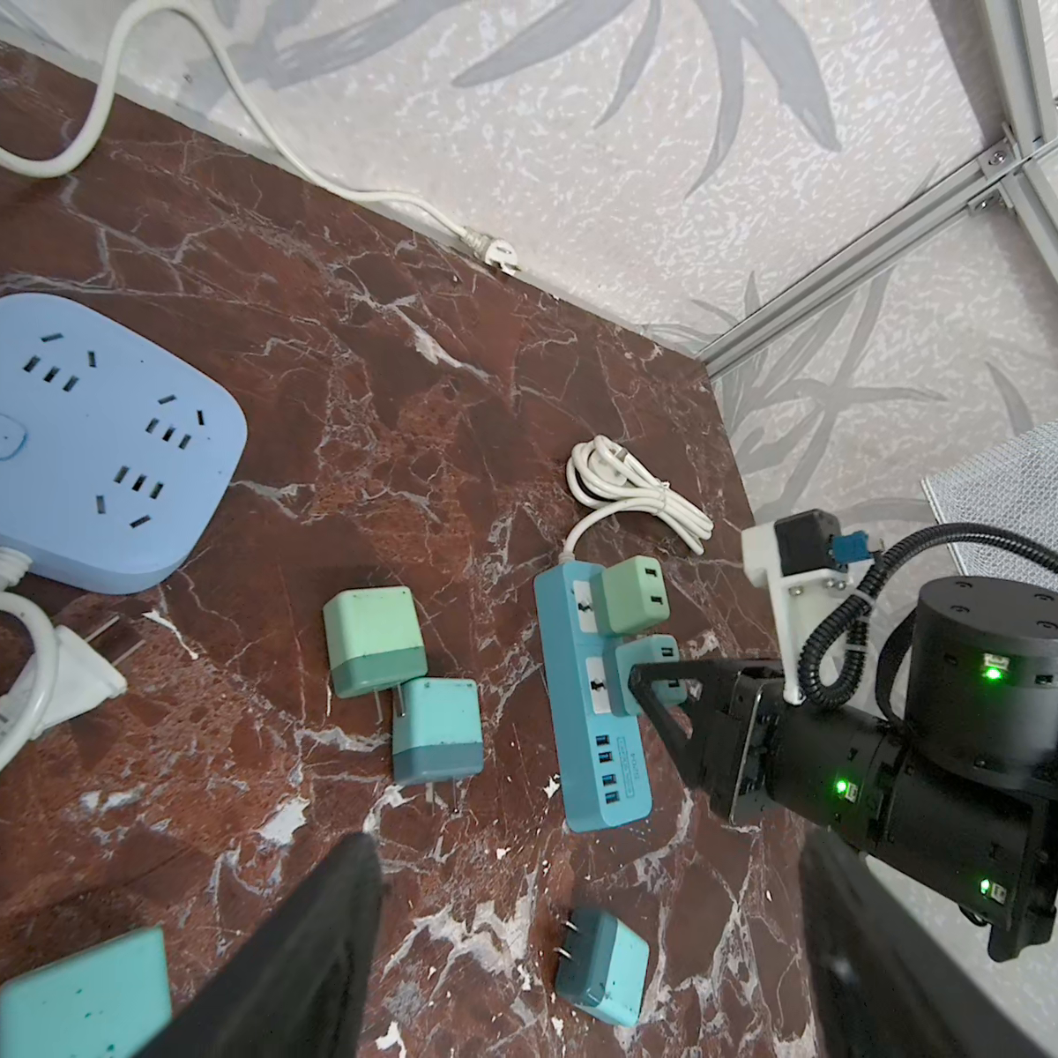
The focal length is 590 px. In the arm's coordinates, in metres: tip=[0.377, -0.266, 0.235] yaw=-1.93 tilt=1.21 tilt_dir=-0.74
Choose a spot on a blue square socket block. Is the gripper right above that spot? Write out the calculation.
Blue square socket block: at (602, 972)
Spot straight below the gripper: (168, 918)
Error right in the image ≈ 0.205 m
Error up in the image ≈ -0.020 m
Image right, in the arm's axes = (cos(yaw), sin(yaw)) = (cos(-1.93), sin(-1.93)) = (-0.352, -0.936)
Image up, in the arm's axes = (-sin(yaw), cos(yaw)) = (0.936, -0.352)
Move = error right * image right + error up * image up = 0.205 * (-0.352, -0.936) + (-0.020) * (0.936, -0.352) = (-0.091, -0.185) m
Target = tip + move = (0.377, -0.266) + (-0.091, -0.185) = (0.286, -0.451) m
Distance to move = sqrt((-0.091)^2 + (-0.185)^2) = 0.206 m
Lined up (within 0.02 m)? 0.206 >= 0.02, so no
